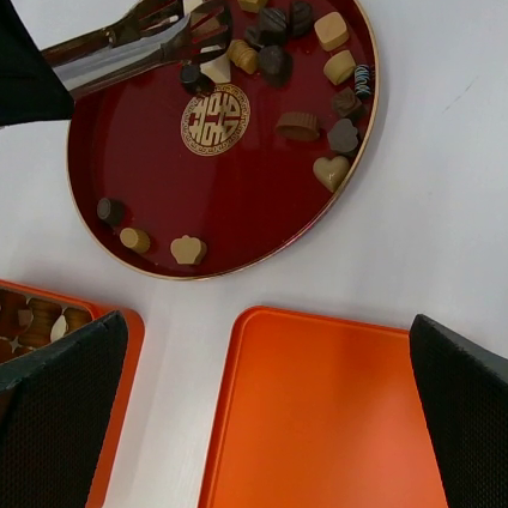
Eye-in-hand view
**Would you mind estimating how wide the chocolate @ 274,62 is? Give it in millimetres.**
About 27 millimetres.

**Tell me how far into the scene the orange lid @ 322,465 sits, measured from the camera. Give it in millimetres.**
About 334 millimetres.

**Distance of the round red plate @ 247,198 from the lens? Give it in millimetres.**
About 393 millimetres.

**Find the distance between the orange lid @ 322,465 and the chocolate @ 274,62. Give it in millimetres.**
About 319 millimetres.

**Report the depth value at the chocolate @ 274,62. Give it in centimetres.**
About 39.0 centimetres.

